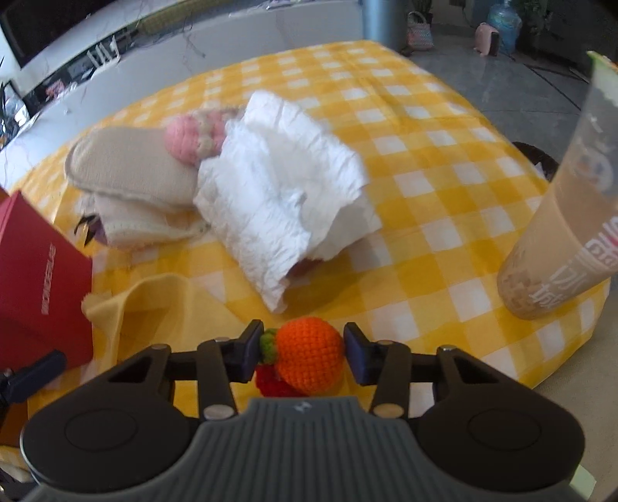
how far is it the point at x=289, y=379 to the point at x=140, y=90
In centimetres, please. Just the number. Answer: 169.3
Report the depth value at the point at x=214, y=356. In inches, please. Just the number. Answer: 3.5
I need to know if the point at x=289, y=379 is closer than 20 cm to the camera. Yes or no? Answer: yes
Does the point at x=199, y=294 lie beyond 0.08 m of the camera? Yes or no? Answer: yes
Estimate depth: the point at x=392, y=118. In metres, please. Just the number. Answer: 0.273
